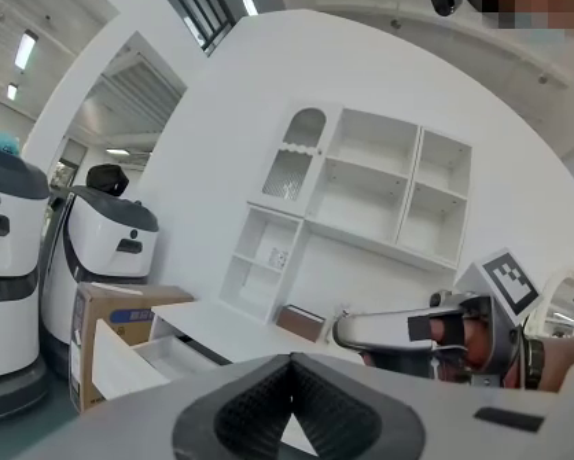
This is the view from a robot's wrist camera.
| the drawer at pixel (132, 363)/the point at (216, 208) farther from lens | The point at (216, 208) |
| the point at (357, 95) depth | 1246 mm |
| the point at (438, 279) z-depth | 897 mm |
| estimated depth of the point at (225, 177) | 1371 mm |
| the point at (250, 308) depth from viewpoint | 983 mm |
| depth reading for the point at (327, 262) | 1073 mm |
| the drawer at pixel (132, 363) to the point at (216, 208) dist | 1090 mm |
